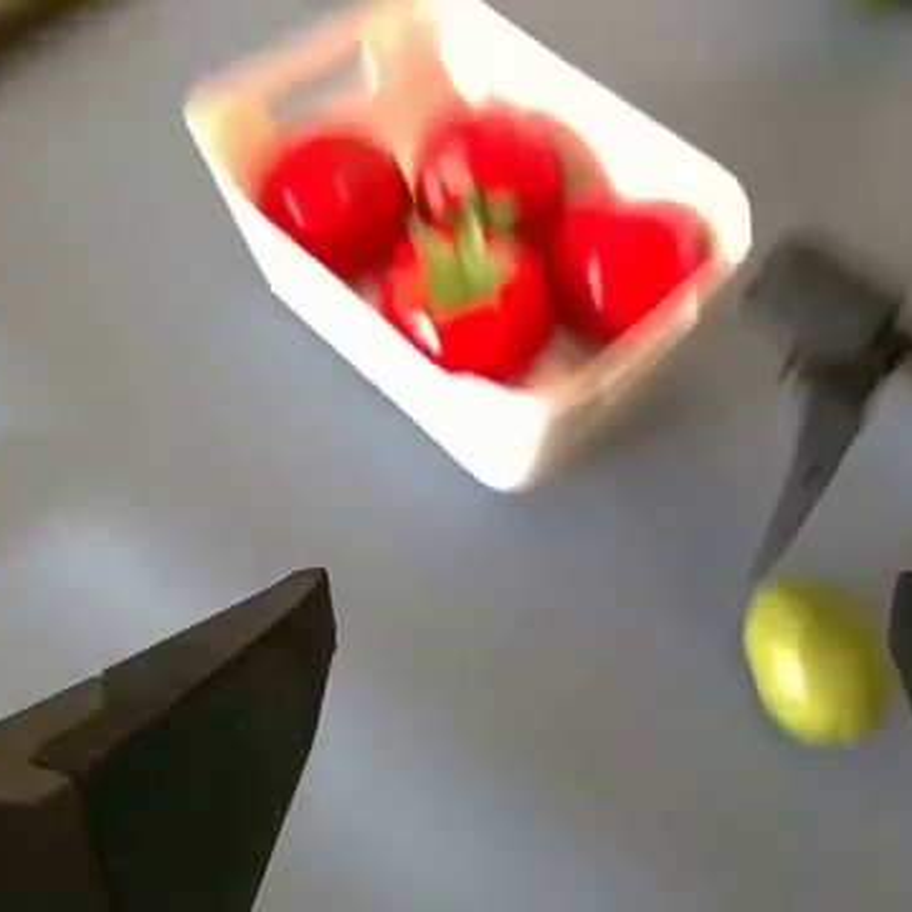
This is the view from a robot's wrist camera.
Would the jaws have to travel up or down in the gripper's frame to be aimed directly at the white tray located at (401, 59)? Up
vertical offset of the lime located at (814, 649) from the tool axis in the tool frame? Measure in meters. 0.099 m down
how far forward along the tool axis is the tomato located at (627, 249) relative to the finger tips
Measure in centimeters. About 23.3 cm
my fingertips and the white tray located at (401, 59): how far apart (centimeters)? About 34.5 cm
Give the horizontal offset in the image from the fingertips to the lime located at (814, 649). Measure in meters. 0.082 m right
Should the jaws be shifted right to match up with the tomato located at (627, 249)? Yep
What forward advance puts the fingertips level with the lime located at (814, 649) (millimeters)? About 144 mm
